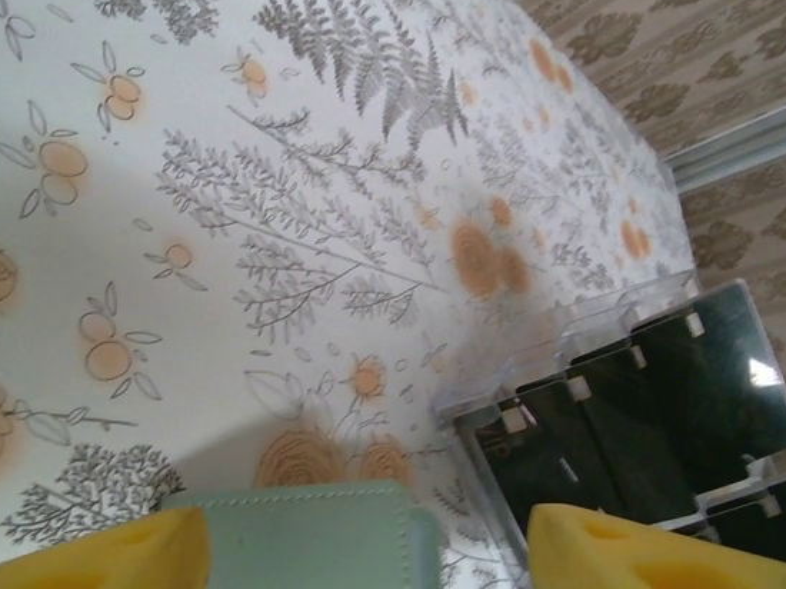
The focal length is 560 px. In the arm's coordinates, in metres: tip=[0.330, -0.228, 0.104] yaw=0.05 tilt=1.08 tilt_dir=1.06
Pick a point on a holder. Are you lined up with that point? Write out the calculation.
Holder: at (306, 576)
Going straight down, the gripper lands at: (142, 542)
Gap right in the image ≈ 0.025 m
Gap up in the image ≈ -0.008 m
Image right, in the arm's axes = (cos(yaw), sin(yaw)) = (cos(0.05), sin(0.05)) = (0.999, 0.050)
Image up, in the arm's axes = (-sin(yaw), cos(yaw)) = (-0.050, 0.999)
Move = gap right * image right + gap up * image up = 0.025 * (0.999, 0.050) + (-0.008) * (-0.050, 0.999) = (0.025, -0.007) m
New position = tip + move = (0.330, -0.228) + (0.025, -0.007) = (0.355, -0.235) m
Distance to move = sqrt(0.025^2 + (-0.007)^2) = 0.026 m
Lined up (within 0.02 m)? 0.026 >= 0.02, so no
